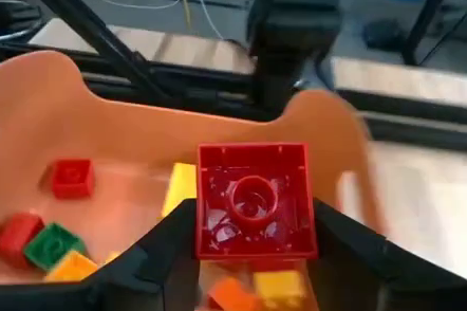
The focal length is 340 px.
The vertical direction in the picture that takes the small red block seen at column 73, row 169 to the small yellow block seen at column 280, row 285 is down.
Since the green block seen at column 54, row 241 won't move, the small yellow block seen at column 280, row 285 must go to the left in the image to meet it.
Taking the small red block seen at column 73, row 169 as reference, the small yellow block seen at column 280, row 285 appears on the right side in the photo.
Sliding the green block seen at column 54, row 241 over to the small red block seen at column 73, row 169 would move it in the image in this vertical direction: up.
